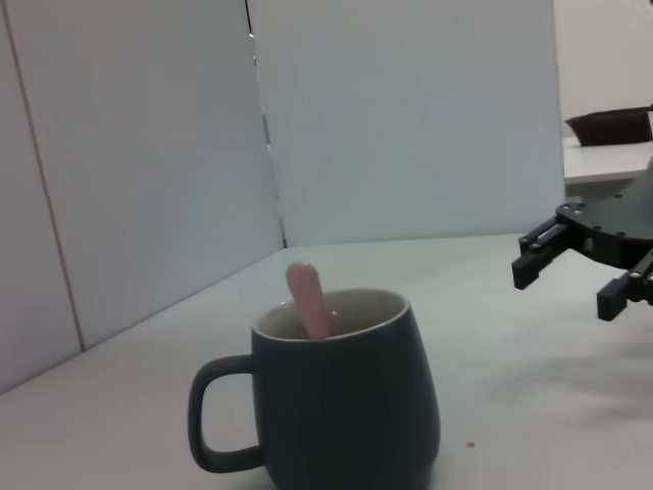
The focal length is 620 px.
<question>What is the distance between the camera and pixel column 300, row 414?
A: 74.6 centimetres
B: 45.9 centimetres
C: 28.3 centimetres</question>
<answer>C: 28.3 centimetres</answer>
<question>What is the distance between the camera and the cup at column 347, row 409?
A: 17.4 centimetres
B: 27.8 centimetres</question>
<answer>B: 27.8 centimetres</answer>
<question>What is the distance between the camera and pixel column 34, row 163?
A: 85.3 centimetres
B: 54.0 centimetres
C: 34.3 centimetres
D: 134.5 centimetres</question>
<answer>B: 54.0 centimetres</answer>
<question>What is the distance between the camera and pixel column 424, row 162?
A: 81.6 centimetres
B: 146.7 centimetres</question>
<answer>A: 81.6 centimetres</answer>
<question>What is the distance between the camera and pixel column 399, row 387?
A: 46.7 centimetres
B: 28.5 centimetres
C: 10.6 centimetres
D: 17.4 centimetres</question>
<answer>B: 28.5 centimetres</answer>
<question>What is the distance between the camera and pixel column 27, row 207?
A: 53.4 centimetres
B: 26.6 centimetres
C: 106.9 centimetres</question>
<answer>A: 53.4 centimetres</answer>
<question>Give me the depth of pixel column 197, row 398.
A: 126.9 centimetres
B: 14.2 centimetres
C: 29.5 centimetres
D: 61.2 centimetres</question>
<answer>C: 29.5 centimetres</answer>
